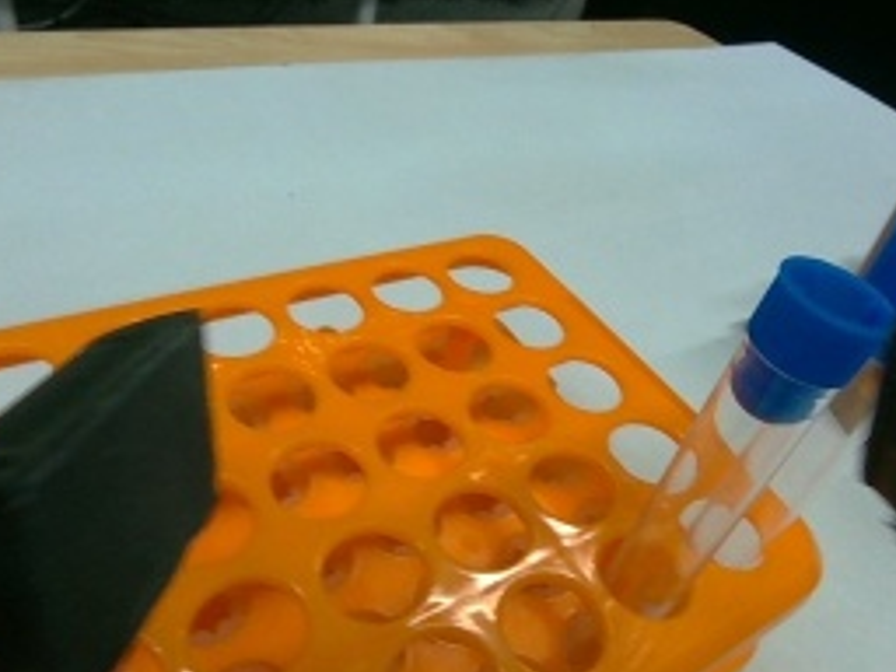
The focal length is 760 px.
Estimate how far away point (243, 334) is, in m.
0.190
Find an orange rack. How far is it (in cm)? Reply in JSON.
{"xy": [449, 428], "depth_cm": 16.1}
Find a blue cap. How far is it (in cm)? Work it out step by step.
Location: (820, 320)
Edge pixels: (766, 417), (849, 275)
Size in the image = √((849 − 766)² + (417 − 275)²) = 164 px
True size ≈ 2.2 cm
Distance from the camera = focal length × true size ÷ size in the image = 760 × 2.2 ÷ 164 = 10.2 cm
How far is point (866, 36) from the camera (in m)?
1.043
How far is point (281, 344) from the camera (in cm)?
16.9
